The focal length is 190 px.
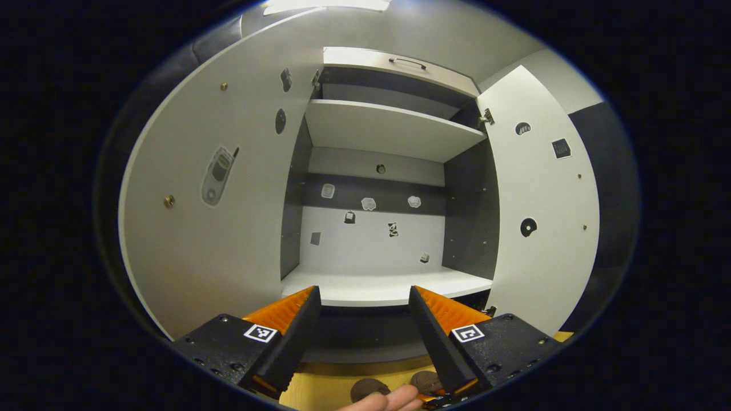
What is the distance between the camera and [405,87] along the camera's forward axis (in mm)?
417

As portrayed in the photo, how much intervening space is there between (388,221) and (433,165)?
11.39 inches

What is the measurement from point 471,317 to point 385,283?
331mm

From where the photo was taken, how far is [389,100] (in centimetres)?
49.2

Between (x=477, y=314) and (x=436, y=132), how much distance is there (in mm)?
476

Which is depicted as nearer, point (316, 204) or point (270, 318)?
point (270, 318)

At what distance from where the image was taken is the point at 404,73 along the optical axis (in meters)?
0.360

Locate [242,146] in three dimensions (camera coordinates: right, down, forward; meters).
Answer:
(-0.106, -0.060, 0.124)

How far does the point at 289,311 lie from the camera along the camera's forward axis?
100 millimetres

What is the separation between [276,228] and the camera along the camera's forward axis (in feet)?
0.779

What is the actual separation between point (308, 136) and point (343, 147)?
130 mm

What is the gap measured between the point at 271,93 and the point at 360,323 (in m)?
0.598

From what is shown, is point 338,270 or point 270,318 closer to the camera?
point 270,318

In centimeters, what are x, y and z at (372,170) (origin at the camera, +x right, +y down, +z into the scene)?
(2.3, -13.5, 56.6)

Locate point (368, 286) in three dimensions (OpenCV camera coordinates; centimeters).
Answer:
(0.8, 19.0, 35.7)

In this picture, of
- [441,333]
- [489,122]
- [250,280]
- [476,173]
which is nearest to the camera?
[441,333]

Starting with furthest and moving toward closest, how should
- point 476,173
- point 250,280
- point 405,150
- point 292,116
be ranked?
point 405,150 → point 476,173 → point 292,116 → point 250,280

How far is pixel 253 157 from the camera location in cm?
14.8

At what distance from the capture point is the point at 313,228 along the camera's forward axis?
0.519 m

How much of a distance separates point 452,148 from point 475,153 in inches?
3.22

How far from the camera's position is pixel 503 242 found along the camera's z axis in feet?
1.051

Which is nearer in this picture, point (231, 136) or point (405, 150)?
point (231, 136)

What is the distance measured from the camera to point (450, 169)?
581mm
